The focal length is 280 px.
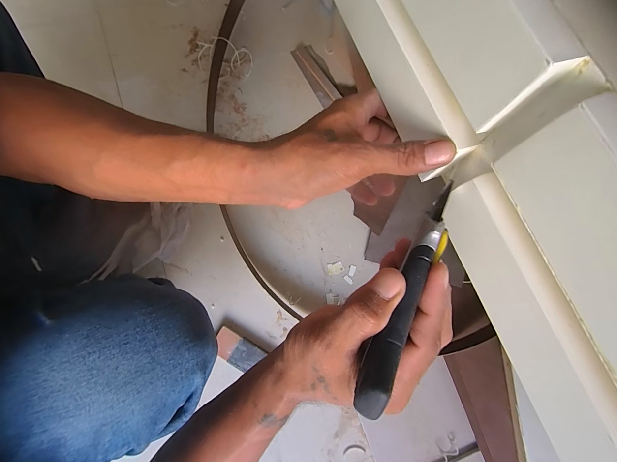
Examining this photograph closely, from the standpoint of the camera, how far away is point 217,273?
23.51 inches

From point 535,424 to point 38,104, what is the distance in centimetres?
80.8

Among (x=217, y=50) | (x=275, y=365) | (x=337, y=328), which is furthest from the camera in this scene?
(x=217, y=50)

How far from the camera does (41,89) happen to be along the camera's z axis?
0.735ft

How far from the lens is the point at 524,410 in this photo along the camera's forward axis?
0.506m

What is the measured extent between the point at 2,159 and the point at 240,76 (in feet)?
1.990

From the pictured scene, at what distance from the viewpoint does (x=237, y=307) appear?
1.904ft

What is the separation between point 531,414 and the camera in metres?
0.501

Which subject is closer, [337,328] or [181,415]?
[337,328]

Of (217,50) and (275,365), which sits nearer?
(275,365)

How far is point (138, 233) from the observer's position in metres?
0.578

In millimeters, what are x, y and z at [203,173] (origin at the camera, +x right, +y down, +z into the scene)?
(-81, -45, 217)

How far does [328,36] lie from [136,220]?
654 mm

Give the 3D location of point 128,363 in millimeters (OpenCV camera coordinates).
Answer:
(-119, 88, 184)

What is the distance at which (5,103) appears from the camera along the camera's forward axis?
211 millimetres

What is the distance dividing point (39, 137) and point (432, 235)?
298 millimetres

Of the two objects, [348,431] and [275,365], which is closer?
[275,365]

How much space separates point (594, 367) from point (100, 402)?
0.290 meters

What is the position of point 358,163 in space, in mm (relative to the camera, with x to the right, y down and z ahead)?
(35, -48, 197)

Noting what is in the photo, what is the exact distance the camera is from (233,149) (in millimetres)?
210

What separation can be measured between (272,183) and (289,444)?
21.95 inches

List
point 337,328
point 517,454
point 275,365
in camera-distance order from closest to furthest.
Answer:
point 337,328 → point 275,365 → point 517,454

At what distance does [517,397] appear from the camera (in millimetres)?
514
